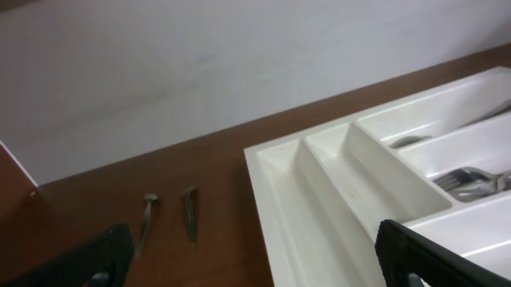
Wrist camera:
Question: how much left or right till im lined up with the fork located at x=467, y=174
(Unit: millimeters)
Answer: 245 right

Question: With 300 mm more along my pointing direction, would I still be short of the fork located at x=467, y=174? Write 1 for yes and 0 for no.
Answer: 0

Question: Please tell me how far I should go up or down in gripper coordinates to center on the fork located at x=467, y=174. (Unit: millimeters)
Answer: 91 down

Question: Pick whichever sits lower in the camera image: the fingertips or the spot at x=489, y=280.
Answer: the spot at x=489, y=280

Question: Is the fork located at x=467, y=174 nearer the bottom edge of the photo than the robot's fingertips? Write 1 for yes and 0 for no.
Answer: 0

